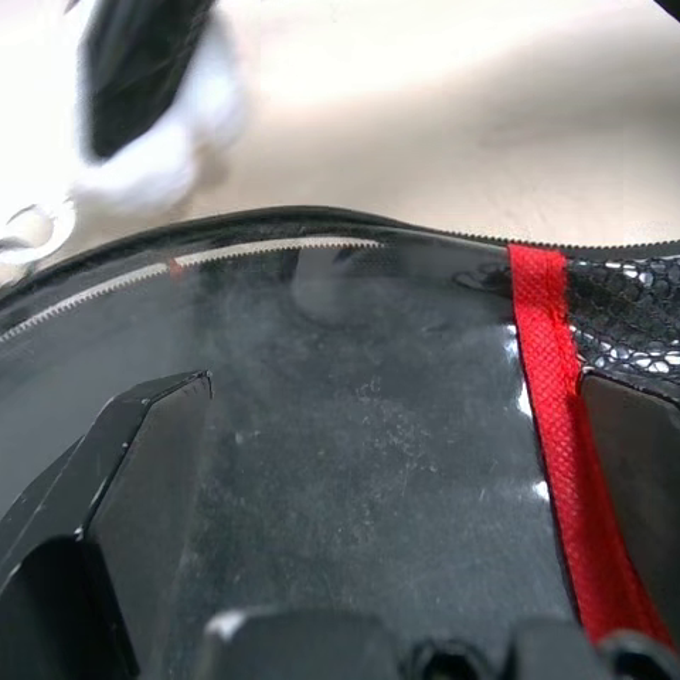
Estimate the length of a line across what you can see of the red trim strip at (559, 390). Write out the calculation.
True span ≈ 7.4 cm
Endpoints: (519, 246), (625, 627)
Span in the image = √((625 − 519)² + (627 − 246)²) = 395 px
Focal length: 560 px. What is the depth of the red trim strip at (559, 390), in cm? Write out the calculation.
Distance = focal length × true span / span in the image = 560 × 7.4 / 395 = 10.5 cm
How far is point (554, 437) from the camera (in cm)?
10.5
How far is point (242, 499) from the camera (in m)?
0.11
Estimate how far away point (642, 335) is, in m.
0.11
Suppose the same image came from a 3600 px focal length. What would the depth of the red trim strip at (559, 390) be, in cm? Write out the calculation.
Distance = focal length × true span / span in the image = 3600 × 7.4 / 395 = 67.4 cm
